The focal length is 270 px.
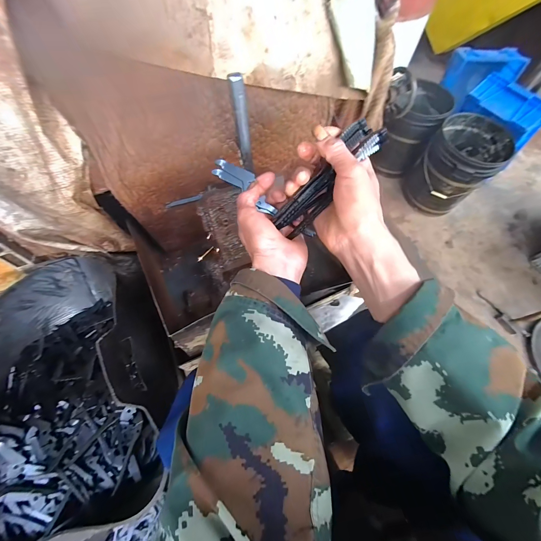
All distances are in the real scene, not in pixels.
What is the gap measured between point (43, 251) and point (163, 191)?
24.7 cm

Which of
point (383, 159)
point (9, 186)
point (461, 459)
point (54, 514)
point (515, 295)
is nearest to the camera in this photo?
point (461, 459)

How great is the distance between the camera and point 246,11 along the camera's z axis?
0.363m

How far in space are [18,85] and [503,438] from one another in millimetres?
569

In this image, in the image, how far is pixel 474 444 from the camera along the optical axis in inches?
8.96

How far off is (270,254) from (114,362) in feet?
1.001

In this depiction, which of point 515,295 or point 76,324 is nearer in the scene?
point 76,324

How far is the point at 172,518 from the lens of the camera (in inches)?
7.28

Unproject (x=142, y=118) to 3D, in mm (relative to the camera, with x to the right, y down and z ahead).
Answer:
(-177, -211, 370)

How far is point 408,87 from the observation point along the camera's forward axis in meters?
0.699

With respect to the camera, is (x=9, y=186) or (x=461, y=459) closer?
(x=461, y=459)

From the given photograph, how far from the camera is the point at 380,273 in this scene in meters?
0.262

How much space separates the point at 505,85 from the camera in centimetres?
138.1

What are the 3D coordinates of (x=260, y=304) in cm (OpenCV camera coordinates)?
(-0.9, 3.3, 26.1)

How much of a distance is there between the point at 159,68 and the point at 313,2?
0.821ft

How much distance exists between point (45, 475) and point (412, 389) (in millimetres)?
546

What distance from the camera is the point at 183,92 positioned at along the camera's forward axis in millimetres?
378

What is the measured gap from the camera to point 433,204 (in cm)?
164.8

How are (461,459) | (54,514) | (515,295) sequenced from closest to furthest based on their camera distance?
(461,459) → (54,514) → (515,295)

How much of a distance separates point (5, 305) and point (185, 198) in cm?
36.0

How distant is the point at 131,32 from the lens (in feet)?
1.090

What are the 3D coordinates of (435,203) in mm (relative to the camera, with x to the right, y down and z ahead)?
(1011, -413, 1638)

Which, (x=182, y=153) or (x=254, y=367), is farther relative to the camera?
(x=182, y=153)
